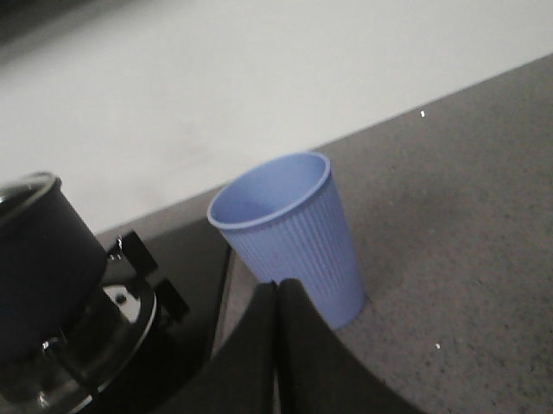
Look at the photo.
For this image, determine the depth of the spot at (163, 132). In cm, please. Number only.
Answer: 58.0
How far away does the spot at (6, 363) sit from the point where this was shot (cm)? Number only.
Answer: 31.3
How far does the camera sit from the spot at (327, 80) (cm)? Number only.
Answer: 55.6
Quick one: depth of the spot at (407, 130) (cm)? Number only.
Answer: 50.8
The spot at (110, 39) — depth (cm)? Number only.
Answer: 52.5
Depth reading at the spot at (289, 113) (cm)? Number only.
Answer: 57.5
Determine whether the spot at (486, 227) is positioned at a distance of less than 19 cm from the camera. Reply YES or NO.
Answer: NO
